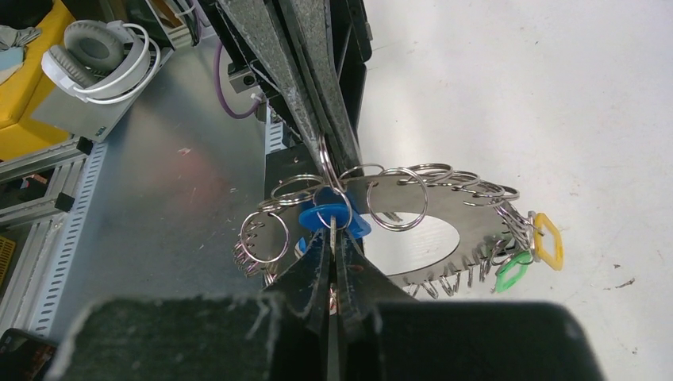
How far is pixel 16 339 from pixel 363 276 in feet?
1.986

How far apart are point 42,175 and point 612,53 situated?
0.967 metres

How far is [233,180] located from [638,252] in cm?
47.3

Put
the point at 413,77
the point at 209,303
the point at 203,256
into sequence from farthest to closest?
1. the point at 413,77
2. the point at 203,256
3. the point at 209,303

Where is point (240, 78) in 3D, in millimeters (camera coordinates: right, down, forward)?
(-51, -61, 181)

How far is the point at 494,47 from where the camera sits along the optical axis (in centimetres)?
47.3

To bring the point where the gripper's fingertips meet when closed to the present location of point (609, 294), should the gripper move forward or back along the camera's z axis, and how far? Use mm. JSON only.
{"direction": "forward", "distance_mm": 152}

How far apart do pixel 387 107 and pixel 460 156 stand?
0.128m

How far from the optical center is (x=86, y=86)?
2.145 feet

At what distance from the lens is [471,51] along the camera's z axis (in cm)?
48.1

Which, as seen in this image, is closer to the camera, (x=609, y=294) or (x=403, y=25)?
(x=609, y=294)

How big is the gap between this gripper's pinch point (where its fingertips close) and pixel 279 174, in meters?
0.340

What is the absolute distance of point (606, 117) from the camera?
14.90 inches

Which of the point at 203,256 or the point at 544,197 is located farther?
the point at 203,256

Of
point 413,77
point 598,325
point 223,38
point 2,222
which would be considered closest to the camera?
point 223,38

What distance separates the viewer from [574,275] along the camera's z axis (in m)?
0.316

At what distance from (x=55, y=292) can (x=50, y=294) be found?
1.0 centimetres

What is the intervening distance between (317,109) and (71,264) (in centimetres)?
58.2

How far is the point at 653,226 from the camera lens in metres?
0.316

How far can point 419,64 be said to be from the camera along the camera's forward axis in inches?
19.58

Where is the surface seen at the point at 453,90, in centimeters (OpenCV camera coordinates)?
(15.6, -13.7, 45.7)

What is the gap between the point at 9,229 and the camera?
2.003 feet

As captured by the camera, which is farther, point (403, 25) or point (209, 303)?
point (403, 25)

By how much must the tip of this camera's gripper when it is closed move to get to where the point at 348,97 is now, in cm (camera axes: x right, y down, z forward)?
(0.7, -6.4, 1.4)

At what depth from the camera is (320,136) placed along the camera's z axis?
126 mm

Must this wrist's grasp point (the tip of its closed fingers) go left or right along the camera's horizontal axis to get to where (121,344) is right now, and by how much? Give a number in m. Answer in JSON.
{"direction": "left", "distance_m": 0.018}

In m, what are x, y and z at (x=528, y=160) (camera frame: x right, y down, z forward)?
(0.215, -0.037, 0.381)
